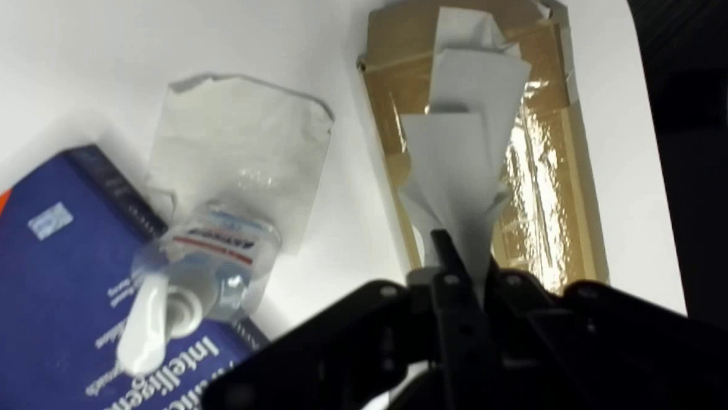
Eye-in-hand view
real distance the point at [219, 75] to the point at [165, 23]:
4.8 centimeters
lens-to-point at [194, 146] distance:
33.5 centimeters
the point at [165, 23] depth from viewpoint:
31.6 centimeters
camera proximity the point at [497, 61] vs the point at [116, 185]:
the point at [497, 61]
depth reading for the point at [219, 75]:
32.6 centimeters
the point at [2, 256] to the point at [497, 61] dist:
32.5 centimeters
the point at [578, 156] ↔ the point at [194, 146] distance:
26.7 centimeters
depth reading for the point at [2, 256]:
29.8 centimeters
